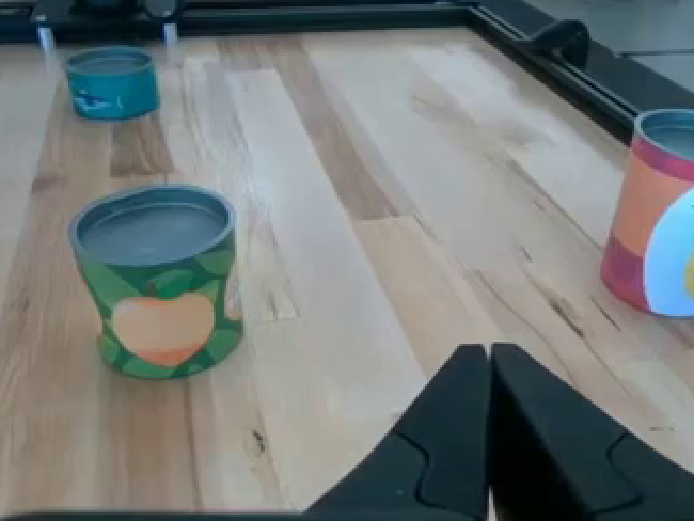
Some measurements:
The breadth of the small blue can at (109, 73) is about 6.0 cm.
